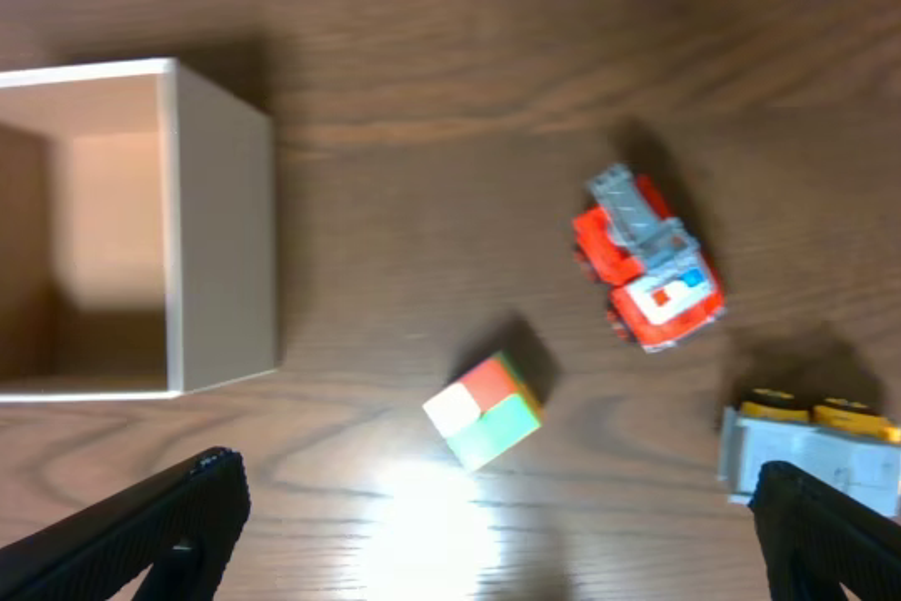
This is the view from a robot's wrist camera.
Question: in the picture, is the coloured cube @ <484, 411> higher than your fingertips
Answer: yes

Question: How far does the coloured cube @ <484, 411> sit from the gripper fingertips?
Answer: around 23 cm

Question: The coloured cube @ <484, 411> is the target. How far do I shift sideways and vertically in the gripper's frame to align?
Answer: left: 1 cm / down: 12 cm

